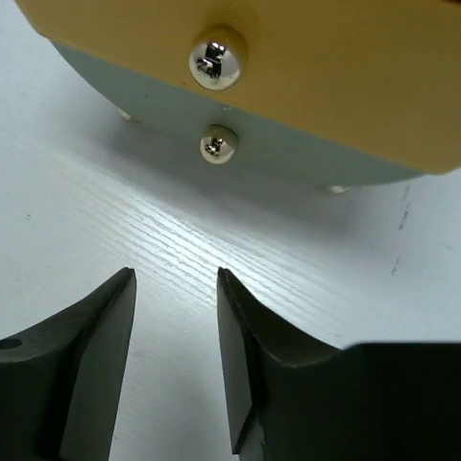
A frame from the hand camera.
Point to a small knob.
[217, 145]

